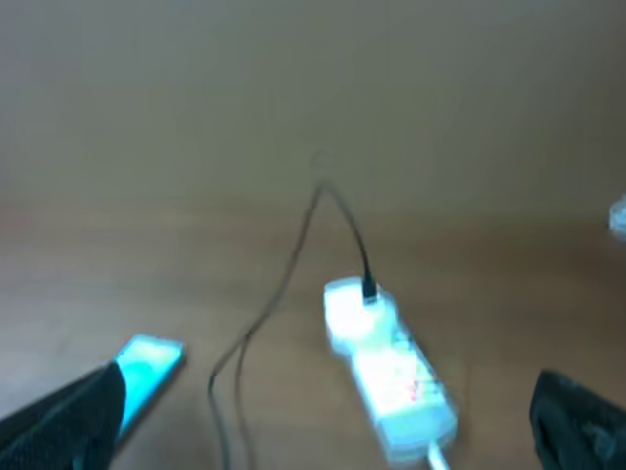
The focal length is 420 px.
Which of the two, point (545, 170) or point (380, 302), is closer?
point (380, 302)

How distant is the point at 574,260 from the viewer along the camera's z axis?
1.826ft

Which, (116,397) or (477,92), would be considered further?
(477,92)

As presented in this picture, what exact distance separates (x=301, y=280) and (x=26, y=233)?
1.644 ft

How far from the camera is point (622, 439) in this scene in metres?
0.065

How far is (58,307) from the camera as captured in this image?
544mm

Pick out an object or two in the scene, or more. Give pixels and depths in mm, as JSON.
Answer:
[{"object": "phone", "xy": [148, 364], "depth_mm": 437}, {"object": "socket", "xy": [391, 372], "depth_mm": 386}]

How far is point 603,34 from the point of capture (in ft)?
1.660

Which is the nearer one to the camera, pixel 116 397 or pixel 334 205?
pixel 116 397

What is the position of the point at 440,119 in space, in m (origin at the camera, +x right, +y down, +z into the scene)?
(0.182, -0.165, 0.597)

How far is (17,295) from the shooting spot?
1.879ft

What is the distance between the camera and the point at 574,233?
0.614 metres

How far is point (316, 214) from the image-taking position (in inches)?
28.11

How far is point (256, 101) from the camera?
2.082 feet

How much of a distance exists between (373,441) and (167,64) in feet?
1.879

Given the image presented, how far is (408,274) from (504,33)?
0.332 m

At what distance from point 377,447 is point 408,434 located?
35 mm

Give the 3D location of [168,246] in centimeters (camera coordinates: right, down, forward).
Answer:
(-22.0, 1.7, 65.7)
